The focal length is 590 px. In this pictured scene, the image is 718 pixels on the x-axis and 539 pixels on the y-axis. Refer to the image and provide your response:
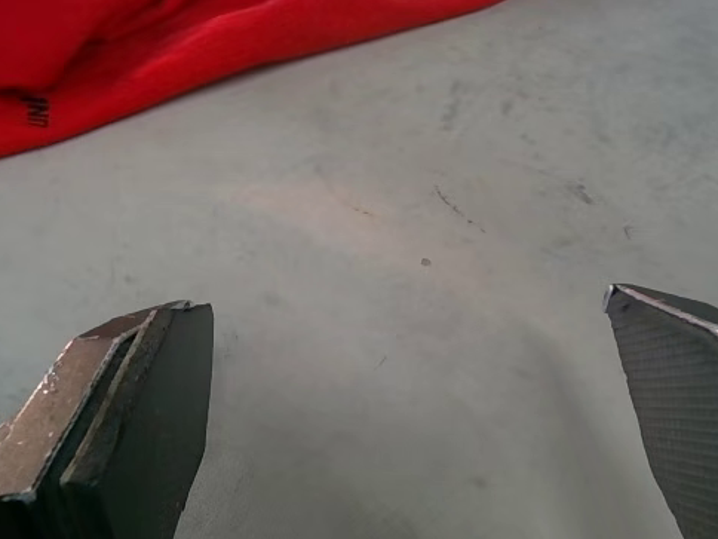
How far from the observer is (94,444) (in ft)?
0.20

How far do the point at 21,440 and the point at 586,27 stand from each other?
240 millimetres

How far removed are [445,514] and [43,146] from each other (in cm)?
15.1

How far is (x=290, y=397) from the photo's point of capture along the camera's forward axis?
11.7cm

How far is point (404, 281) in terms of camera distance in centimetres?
14.0

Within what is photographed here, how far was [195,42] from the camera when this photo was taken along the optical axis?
183 mm

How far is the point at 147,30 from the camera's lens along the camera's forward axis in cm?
19.2

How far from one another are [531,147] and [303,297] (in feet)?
0.29

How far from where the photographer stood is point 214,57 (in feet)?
0.61

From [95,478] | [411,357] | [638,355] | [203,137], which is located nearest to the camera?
[95,478]

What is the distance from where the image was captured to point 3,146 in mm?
163

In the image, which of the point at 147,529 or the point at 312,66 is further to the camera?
the point at 312,66

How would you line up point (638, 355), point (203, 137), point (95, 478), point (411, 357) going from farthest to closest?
point (203, 137) > point (411, 357) > point (638, 355) > point (95, 478)

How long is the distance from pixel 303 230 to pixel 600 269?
2.91 inches

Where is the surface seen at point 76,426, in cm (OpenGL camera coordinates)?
(-3.0, -1.7, -6.0)

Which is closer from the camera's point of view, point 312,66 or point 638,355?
point 638,355

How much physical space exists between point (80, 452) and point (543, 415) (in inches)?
3.36

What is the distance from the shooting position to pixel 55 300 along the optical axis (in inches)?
5.14

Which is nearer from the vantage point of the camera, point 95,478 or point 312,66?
point 95,478

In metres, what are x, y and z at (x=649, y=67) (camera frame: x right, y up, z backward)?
(0.103, 0.071, -0.208)

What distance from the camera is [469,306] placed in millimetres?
134

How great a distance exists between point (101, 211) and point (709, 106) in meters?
0.19

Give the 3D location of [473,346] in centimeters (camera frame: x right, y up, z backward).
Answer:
(2.5, -1.7, -12.6)
